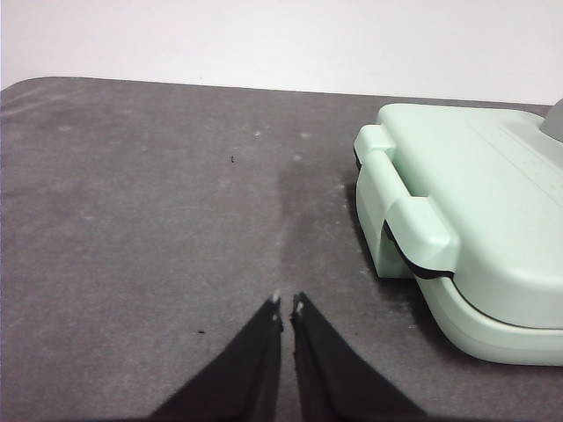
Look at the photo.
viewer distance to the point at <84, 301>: 268 mm
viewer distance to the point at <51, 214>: 346 mm
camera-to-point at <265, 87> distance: 689 mm
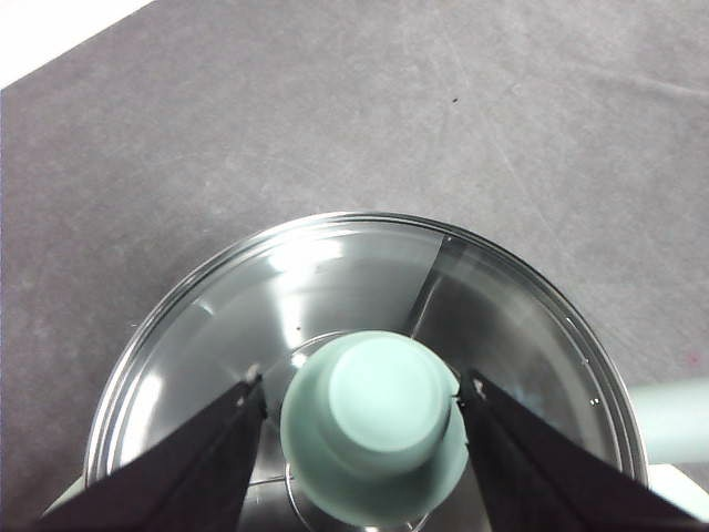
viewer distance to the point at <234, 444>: 100 mm
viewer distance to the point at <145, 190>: 363 mm
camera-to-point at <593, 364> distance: 162 mm
